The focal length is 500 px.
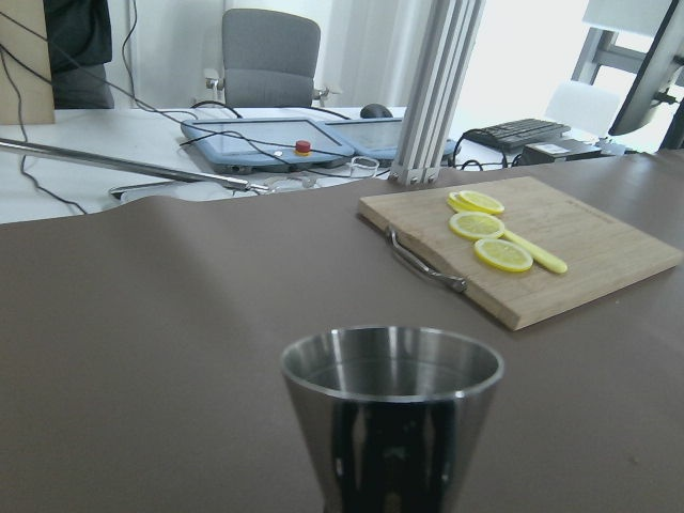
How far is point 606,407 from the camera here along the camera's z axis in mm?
364

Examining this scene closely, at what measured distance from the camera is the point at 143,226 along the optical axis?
473 mm

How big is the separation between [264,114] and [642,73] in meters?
0.83

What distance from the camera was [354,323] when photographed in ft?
1.31

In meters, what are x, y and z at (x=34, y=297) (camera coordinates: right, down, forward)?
(-0.226, 0.028, 0.364)

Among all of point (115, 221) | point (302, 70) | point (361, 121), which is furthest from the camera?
point (302, 70)

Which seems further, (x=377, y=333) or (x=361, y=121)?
(x=361, y=121)

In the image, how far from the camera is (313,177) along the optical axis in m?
0.92

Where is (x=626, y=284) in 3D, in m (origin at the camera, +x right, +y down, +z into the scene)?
(0.304, 0.027, 0.530)

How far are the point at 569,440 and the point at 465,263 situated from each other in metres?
0.19

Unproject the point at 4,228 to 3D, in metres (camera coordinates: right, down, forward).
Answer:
(-0.296, -0.027, 0.434)

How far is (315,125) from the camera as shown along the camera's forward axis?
111.1 centimetres

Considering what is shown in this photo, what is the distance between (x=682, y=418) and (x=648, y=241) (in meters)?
0.31

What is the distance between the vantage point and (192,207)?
1.719 feet

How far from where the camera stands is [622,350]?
43.1 cm

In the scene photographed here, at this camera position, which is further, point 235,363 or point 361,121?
point 361,121

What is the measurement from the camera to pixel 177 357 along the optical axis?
0.34 metres

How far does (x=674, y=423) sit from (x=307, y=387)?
32.6 centimetres

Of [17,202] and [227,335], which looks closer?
[227,335]

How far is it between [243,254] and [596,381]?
1.038 ft

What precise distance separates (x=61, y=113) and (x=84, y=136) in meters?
0.14

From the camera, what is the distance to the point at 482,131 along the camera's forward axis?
1.35 m

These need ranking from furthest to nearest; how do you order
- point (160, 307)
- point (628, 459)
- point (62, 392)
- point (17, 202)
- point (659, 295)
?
point (17, 202), point (659, 295), point (160, 307), point (628, 459), point (62, 392)
